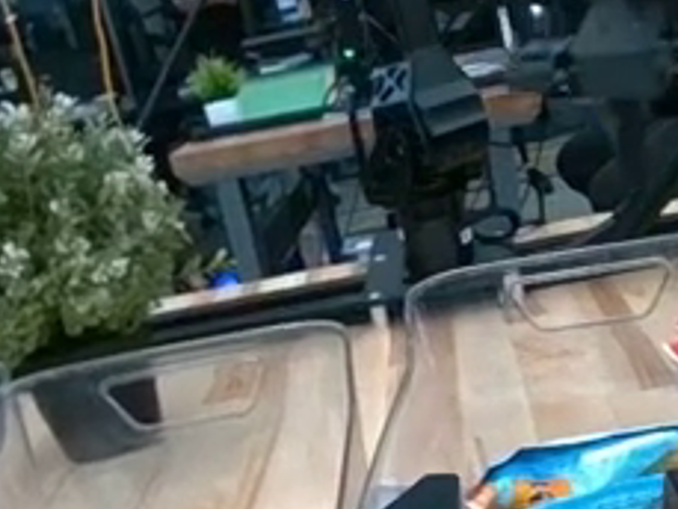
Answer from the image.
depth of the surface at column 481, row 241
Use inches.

Estimated at 31 inches.

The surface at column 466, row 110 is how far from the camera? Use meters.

Around 0.71 meters.

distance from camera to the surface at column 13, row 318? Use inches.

Around 22 inches.

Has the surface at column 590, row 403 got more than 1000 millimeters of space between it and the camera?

no

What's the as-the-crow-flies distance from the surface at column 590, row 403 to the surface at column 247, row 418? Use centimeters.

My estimate is 22 centimeters.

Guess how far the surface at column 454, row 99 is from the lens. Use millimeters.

The surface at column 454, row 99 sits about 714 millimeters away.

